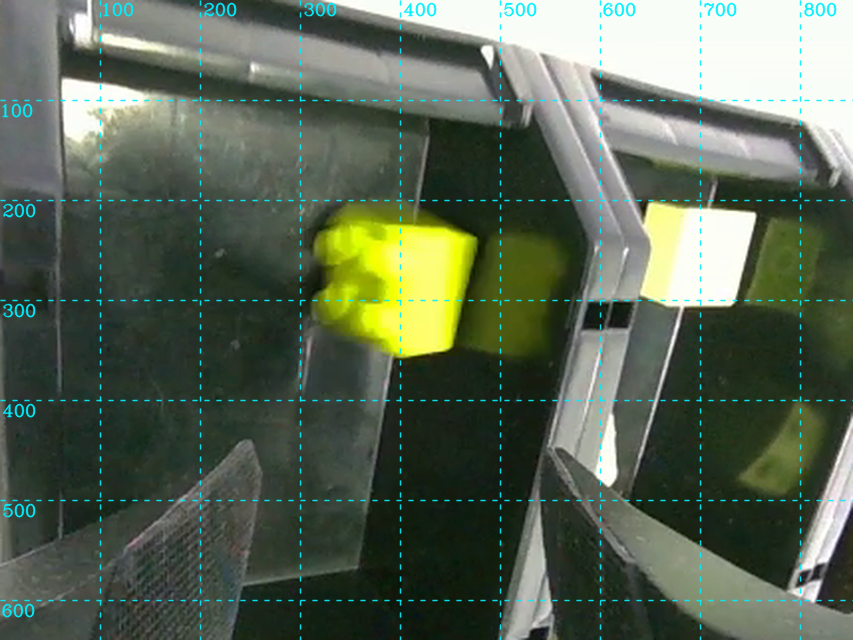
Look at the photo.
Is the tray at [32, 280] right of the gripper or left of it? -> left
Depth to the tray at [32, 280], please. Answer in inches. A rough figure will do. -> 5
